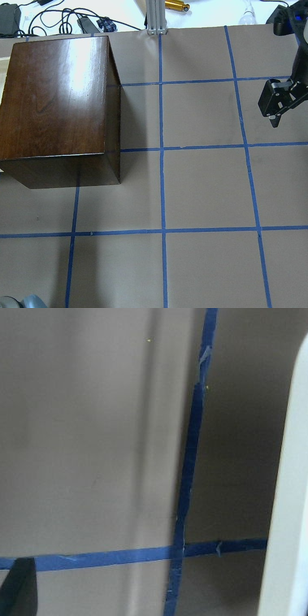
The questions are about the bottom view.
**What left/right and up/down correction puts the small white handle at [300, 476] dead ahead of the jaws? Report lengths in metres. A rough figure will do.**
0.04 to the right, 0.05 up

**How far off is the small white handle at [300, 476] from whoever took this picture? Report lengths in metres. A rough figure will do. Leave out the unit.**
0.11

